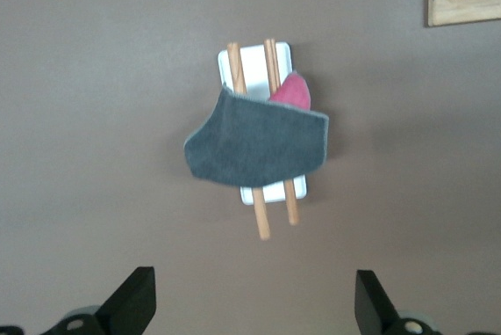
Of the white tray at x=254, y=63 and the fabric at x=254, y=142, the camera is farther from the white tray.
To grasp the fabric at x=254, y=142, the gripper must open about 10.6 cm.
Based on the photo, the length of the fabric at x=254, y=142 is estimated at 16.3 cm.
